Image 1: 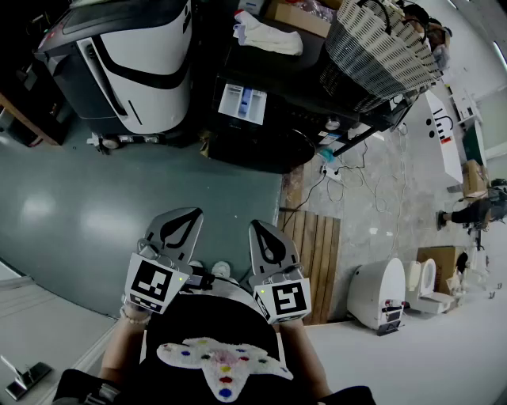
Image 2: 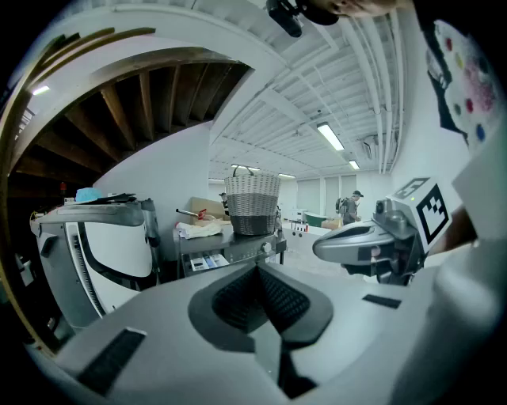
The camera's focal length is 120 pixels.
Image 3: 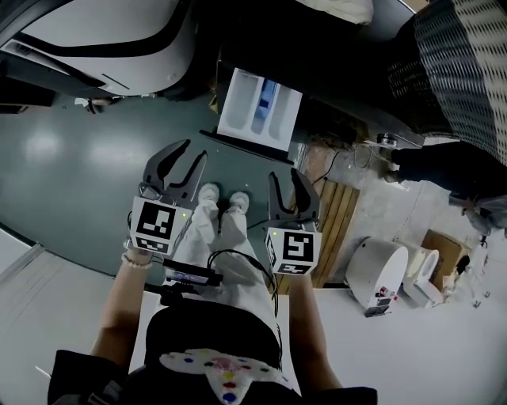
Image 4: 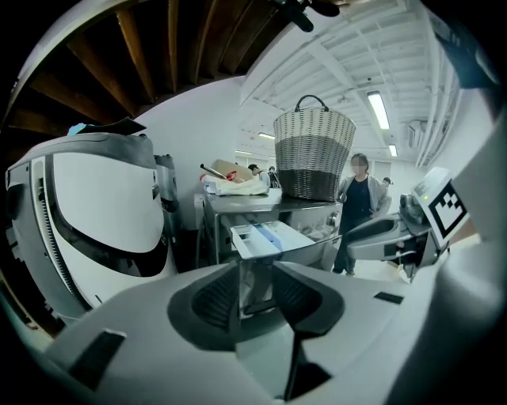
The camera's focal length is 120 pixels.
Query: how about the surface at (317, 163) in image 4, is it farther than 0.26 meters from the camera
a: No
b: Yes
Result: b
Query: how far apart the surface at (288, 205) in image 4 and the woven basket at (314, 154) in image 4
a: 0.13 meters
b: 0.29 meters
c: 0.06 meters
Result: b
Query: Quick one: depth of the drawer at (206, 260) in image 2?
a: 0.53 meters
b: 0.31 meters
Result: a
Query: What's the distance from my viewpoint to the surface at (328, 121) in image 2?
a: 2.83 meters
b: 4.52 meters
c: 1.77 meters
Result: c
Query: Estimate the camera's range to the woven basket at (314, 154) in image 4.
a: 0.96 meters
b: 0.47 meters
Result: b
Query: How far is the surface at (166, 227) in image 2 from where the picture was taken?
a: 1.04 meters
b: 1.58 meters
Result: b
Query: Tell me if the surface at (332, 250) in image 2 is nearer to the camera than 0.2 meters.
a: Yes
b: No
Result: a
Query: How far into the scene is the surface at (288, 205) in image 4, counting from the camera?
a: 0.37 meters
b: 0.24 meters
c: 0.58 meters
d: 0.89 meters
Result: a
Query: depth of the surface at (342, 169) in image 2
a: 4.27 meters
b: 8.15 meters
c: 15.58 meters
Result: a
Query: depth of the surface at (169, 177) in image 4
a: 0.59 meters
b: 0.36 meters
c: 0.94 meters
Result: c
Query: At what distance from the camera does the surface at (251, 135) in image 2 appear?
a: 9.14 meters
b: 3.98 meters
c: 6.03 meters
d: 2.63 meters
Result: d
